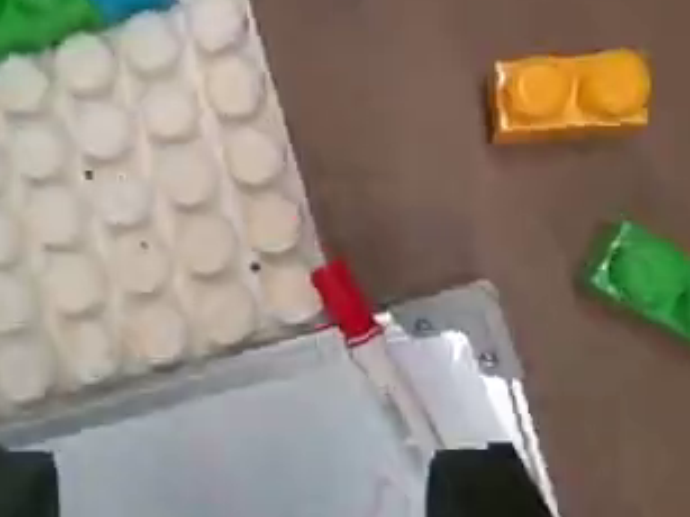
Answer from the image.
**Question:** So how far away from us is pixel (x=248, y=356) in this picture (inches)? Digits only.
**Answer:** 15.0

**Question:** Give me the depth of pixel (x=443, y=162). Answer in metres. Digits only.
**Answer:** 0.408

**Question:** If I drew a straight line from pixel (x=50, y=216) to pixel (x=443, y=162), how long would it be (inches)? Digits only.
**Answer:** 7.1

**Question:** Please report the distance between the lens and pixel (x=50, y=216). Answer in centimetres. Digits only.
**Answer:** 38.1

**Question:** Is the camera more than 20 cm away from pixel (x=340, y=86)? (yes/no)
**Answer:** Yes

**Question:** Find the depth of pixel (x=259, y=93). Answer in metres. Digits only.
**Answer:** 0.375

